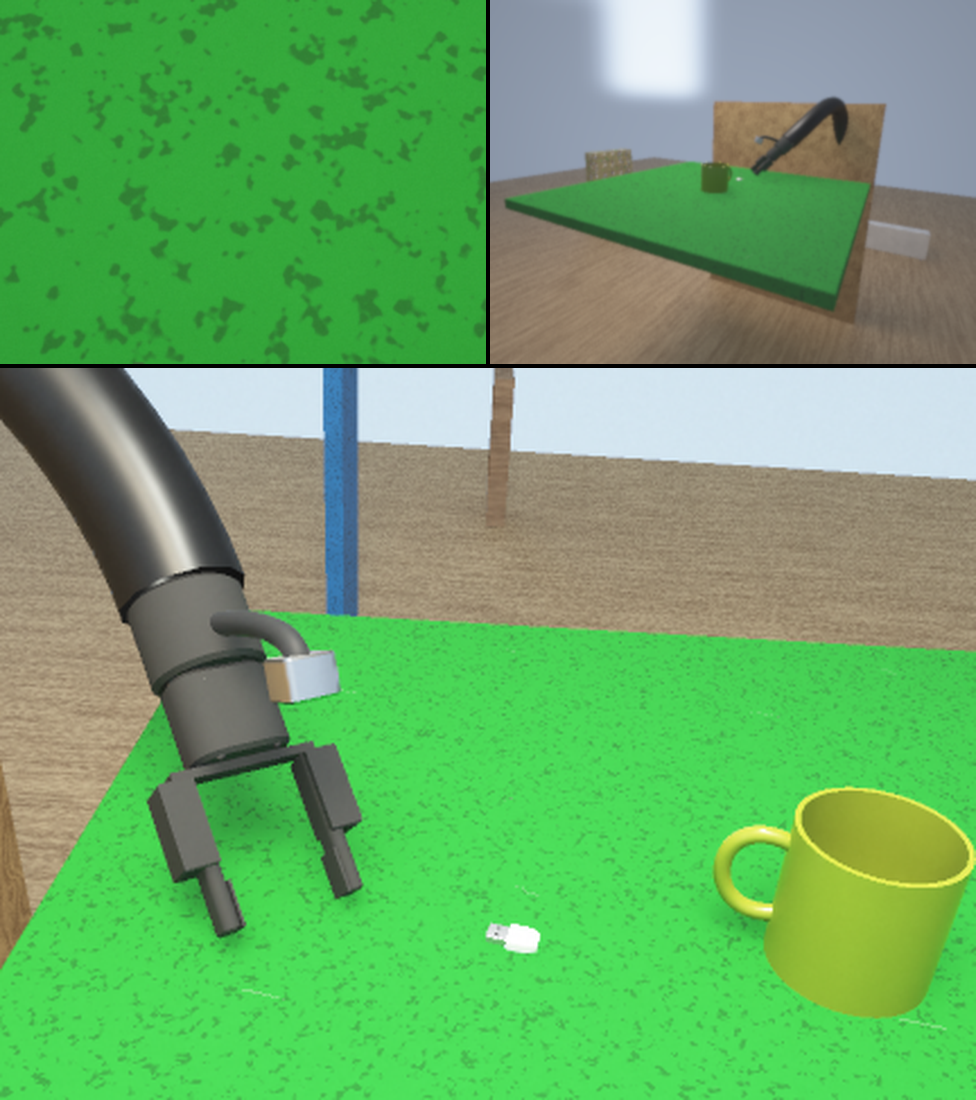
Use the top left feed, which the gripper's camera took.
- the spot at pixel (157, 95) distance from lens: 15.2 centimeters
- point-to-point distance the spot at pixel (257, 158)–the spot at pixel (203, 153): 1.0 centimeters
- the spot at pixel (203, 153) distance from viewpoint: 14.8 centimeters
